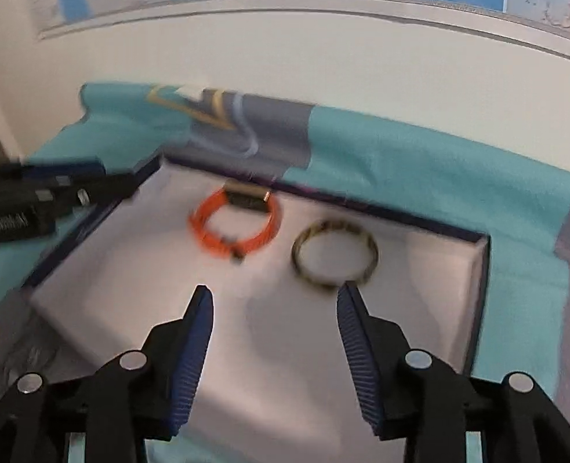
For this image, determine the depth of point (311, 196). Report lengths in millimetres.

Depth: 269 millimetres.

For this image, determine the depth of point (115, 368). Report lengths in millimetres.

Depth: 72 millimetres.

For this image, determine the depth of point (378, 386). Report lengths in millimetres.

Depth: 73 millimetres.

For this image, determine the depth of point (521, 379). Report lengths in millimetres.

Depth: 66 millimetres.

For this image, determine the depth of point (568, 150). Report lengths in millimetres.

Depth: 219 millimetres.

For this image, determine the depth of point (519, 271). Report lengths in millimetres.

Depth: 218 millimetres.

